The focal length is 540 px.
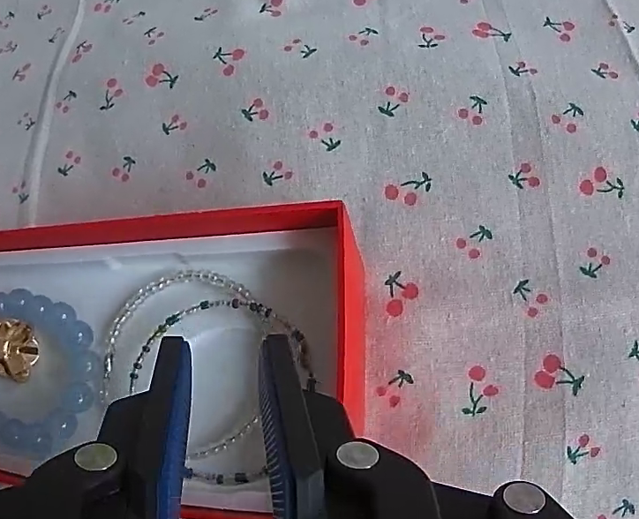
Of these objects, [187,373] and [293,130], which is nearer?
[187,373]

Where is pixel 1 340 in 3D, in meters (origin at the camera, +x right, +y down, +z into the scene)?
(-0.115, 0.032, 0.174)

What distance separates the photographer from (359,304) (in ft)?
0.601

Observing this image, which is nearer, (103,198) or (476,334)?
(476,334)

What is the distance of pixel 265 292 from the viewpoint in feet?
0.562

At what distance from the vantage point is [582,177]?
195 millimetres

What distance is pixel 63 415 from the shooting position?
0.165 meters

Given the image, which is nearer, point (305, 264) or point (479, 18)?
point (305, 264)

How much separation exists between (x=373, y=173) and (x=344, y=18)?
8.2 cm

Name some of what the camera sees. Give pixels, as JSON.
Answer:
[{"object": "blue bead bracelet", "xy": [64, 409]}, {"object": "red box", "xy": [351, 299]}]

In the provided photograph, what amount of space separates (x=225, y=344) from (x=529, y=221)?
0.120m

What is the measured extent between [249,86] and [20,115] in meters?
0.139

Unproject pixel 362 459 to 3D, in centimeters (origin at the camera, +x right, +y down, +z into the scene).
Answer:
(0.8, 3.2, 8.3)

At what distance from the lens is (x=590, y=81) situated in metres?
0.205

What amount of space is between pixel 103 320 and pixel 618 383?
0.602ft

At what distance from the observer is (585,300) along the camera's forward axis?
181mm

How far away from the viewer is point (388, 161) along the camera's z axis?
0.214 metres

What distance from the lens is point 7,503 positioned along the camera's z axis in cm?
6.7
